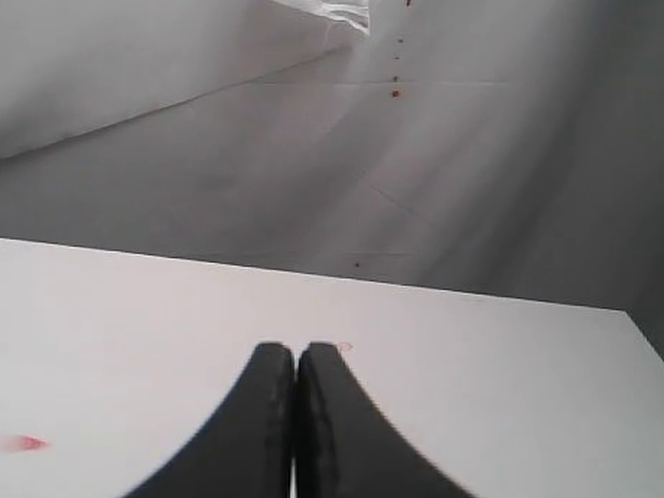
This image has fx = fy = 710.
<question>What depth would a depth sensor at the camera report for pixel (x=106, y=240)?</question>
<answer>Approximately 101.7 cm.</answer>
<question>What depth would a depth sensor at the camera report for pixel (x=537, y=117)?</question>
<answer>Approximately 102.4 cm.</answer>
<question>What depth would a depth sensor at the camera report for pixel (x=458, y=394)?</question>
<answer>Approximately 56.5 cm.</answer>
